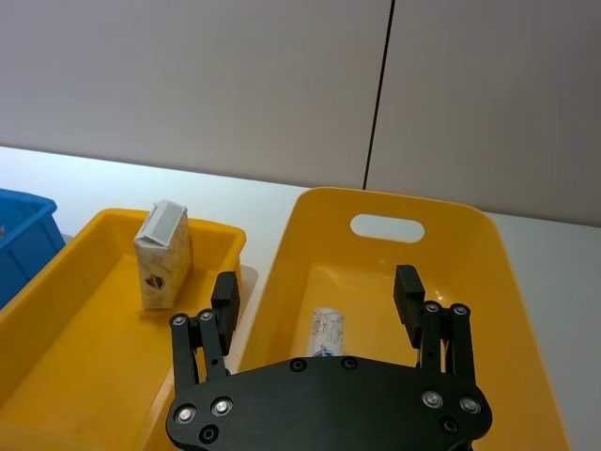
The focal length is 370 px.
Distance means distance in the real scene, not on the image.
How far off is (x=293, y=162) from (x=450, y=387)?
50.3 cm

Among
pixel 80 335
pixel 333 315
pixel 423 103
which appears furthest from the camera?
pixel 423 103

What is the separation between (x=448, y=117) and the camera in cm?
48.7

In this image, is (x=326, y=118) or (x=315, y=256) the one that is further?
(x=326, y=118)

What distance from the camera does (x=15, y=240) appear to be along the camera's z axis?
39.5cm

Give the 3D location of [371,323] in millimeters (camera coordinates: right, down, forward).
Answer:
(77, 110, 410)

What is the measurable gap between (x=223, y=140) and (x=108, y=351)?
0.35 m

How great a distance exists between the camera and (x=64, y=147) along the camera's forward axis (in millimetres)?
646

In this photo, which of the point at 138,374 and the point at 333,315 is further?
the point at 138,374

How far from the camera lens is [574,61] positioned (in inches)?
16.04

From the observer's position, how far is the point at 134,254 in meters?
0.46

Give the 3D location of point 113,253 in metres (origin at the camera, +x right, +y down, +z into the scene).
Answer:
(-0.228, 0.034, 0.444)

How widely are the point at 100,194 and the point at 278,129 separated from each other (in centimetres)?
29.0

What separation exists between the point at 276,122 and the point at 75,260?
1.045ft

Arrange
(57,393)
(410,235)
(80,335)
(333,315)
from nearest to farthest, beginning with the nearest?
1. (333,315)
2. (57,393)
3. (80,335)
4. (410,235)

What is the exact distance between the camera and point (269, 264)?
468mm

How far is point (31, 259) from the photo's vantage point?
423 mm

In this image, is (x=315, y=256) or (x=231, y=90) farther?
(x=231, y=90)

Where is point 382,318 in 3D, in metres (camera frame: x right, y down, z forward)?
(0.090, 0.106, 0.414)

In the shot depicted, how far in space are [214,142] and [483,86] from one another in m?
0.39

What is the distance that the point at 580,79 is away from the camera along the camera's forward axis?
1.373 feet

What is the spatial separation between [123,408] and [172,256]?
14.0 centimetres

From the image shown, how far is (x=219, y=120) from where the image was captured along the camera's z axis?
562mm
